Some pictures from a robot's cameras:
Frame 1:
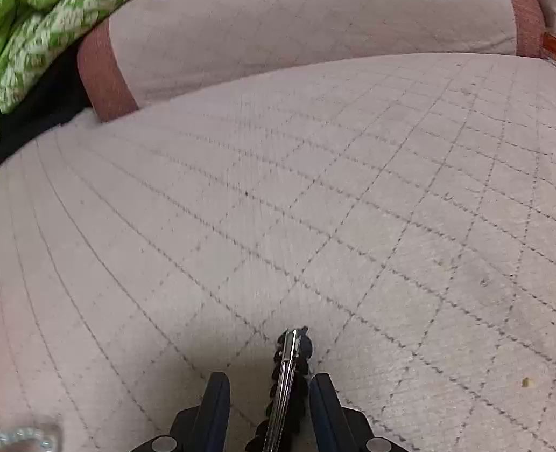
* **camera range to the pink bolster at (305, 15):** 0.40 metres.
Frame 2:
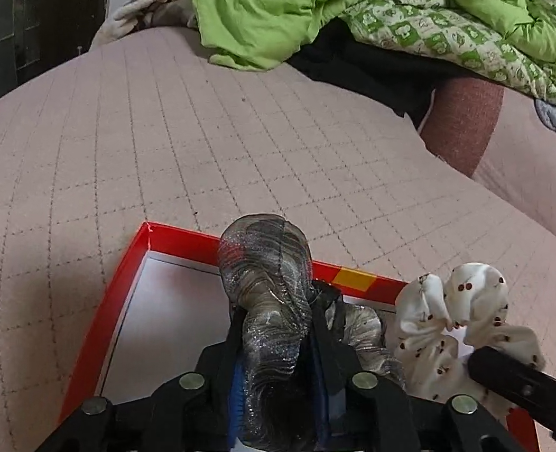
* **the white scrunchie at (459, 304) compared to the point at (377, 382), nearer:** The point at (377, 382).
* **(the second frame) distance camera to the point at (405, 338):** 0.16 metres.
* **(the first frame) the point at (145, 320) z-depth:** 0.17 metres.
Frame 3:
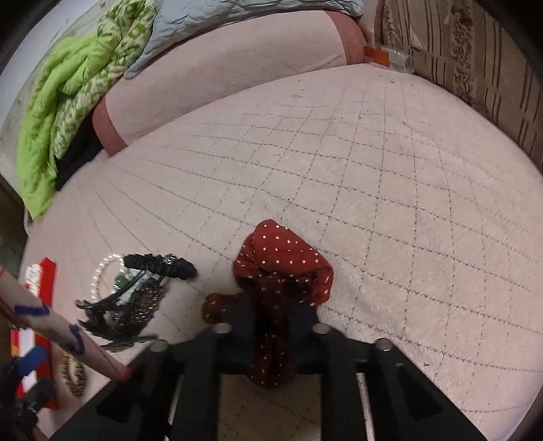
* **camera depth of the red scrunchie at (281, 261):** 0.12 metres.
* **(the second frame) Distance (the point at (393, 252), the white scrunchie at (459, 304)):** 0.11 metres.
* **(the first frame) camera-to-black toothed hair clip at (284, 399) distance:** 0.12 metres.
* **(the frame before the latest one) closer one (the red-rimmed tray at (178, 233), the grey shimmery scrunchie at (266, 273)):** The grey shimmery scrunchie.
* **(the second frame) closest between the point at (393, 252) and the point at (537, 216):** The point at (393, 252).
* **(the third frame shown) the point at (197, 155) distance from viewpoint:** 0.26 metres.
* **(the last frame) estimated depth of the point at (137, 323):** 0.14 metres.
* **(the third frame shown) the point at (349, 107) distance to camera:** 0.24 metres.
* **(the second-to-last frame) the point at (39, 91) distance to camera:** 0.29 metres.
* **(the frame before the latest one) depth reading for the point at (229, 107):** 0.35 metres.
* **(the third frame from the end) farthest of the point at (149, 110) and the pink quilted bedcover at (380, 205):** The point at (149, 110).
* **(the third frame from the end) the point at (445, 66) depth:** 0.36 metres.
